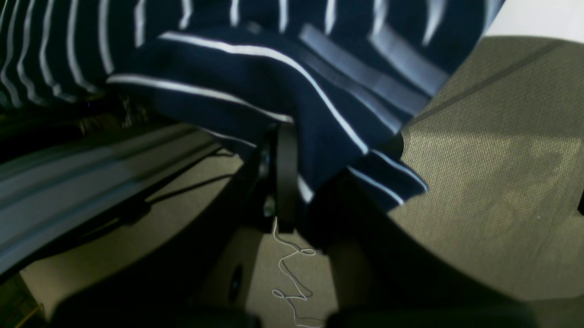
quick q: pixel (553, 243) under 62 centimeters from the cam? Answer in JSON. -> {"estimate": false}
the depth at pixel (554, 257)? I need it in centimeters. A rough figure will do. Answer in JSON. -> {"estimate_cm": 84}
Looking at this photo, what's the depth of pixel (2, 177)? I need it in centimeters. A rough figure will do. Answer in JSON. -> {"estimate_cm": 18}
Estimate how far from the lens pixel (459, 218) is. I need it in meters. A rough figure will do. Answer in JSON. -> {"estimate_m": 0.87}
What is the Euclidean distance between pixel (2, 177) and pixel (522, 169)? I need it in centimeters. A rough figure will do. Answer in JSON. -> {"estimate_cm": 109}
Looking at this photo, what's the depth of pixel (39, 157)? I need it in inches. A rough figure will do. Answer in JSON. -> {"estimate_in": 8}
